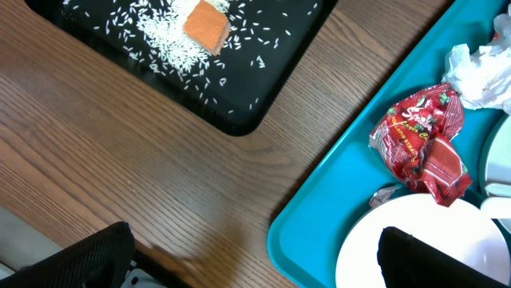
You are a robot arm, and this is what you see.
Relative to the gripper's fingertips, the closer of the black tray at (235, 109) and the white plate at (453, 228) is the black tray.
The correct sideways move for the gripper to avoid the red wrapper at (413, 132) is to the left.
